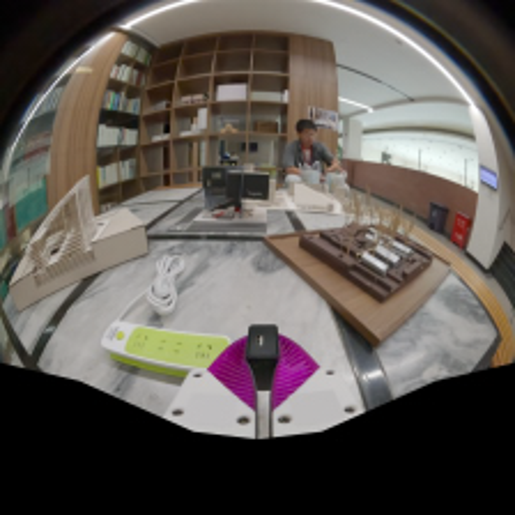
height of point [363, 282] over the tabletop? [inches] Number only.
0.9
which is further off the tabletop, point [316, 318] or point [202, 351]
point [202, 351]
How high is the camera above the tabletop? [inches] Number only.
9.6
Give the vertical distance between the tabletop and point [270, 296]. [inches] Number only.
0.0
